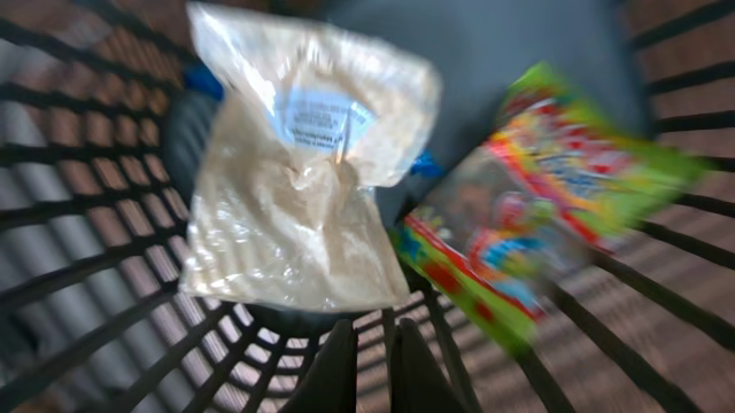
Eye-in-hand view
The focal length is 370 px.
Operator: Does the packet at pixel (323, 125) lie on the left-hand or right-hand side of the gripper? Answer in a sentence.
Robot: It's left for the packet at pixel (323, 125).
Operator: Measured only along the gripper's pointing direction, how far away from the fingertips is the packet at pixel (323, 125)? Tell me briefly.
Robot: Looks like 16.7 cm.
